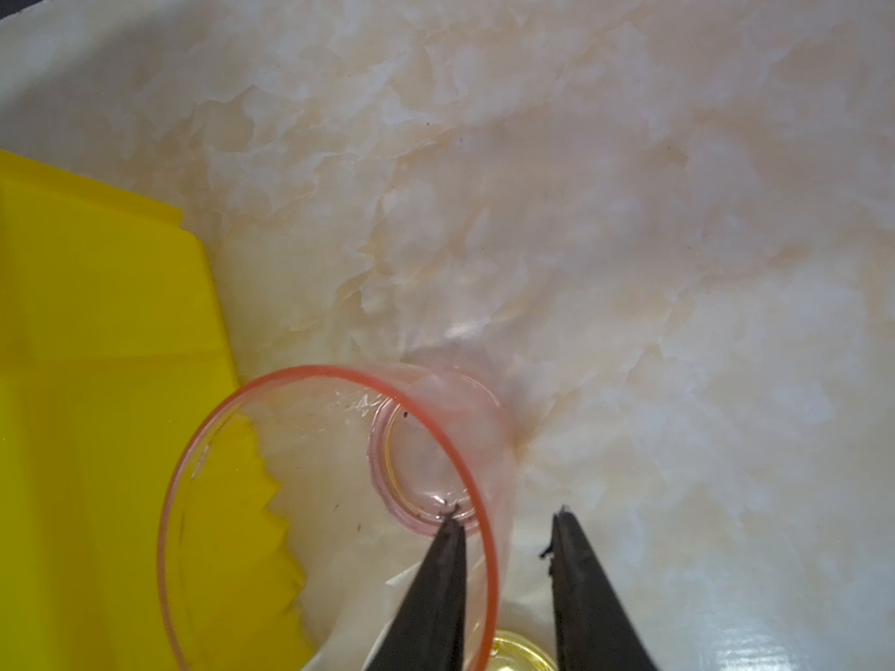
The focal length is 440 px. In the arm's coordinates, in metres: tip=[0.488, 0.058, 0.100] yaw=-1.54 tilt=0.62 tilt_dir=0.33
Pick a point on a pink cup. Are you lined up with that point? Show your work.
Pink cup: at (334, 527)
Spot straight below the gripper: (544, 447)
Error right in the picture ≈ -0.093 m
Error up in the picture ≈ -0.035 m
Picture right, in the arm's axes = (cos(yaw), sin(yaw)) = (cos(-1.54), sin(-1.54)) = (0.031, -1.000)
Picture up, in the arm's axes = (-sin(yaw), cos(yaw)) = (1.000, 0.031)
Move = error right * picture right + error up * picture up = -0.093 * (0.031, -1.000) + (-0.035) * (1.000, 0.031) = (-0.038, 0.092) m
Target = tip + move = (0.488, 0.058) + (-0.038, 0.092) = (0.450, 0.150) m
Distance to move = sqrt((-0.038)^2 + 0.092^2) = 0.100 m
Lined up (within 0.02 m)? 0.100 >= 0.02, so no
